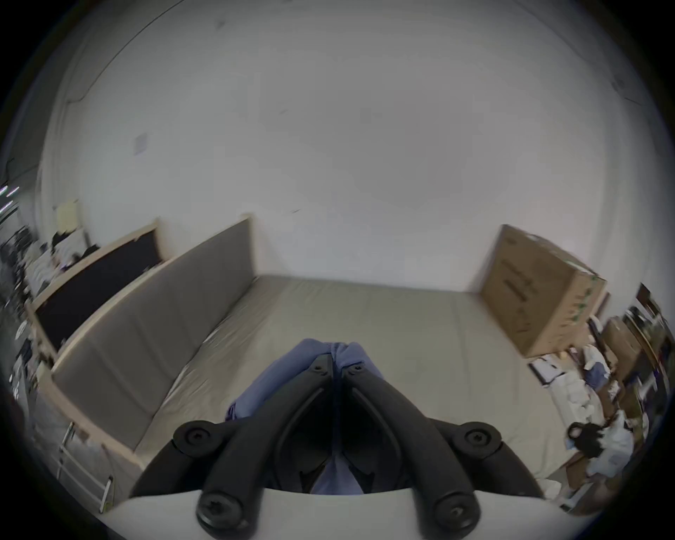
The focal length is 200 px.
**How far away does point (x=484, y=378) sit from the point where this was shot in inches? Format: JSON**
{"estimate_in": 23}

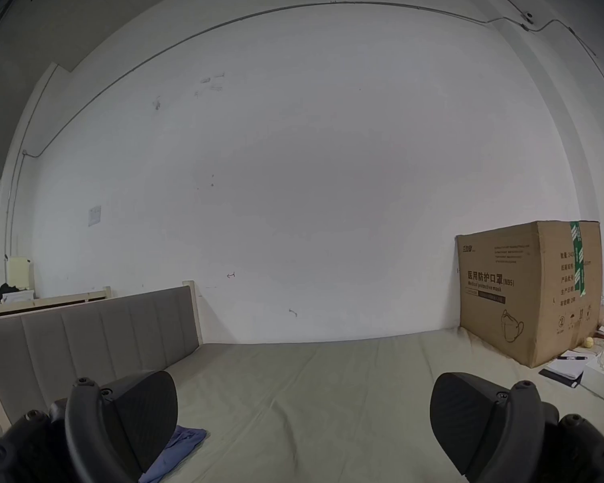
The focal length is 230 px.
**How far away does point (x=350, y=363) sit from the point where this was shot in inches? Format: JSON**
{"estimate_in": 32}

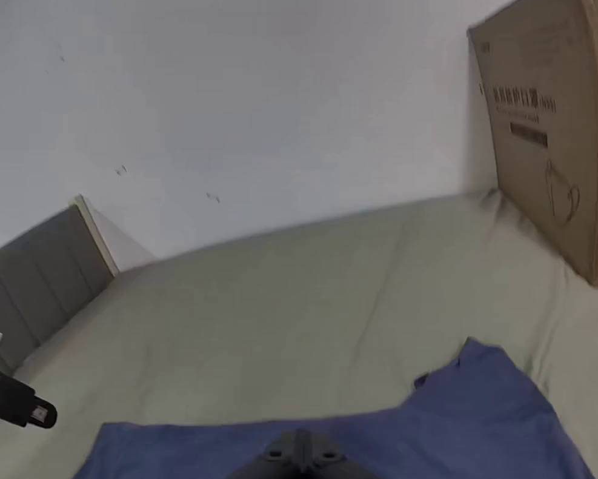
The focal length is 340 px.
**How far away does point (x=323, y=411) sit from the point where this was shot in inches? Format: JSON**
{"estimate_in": 15}

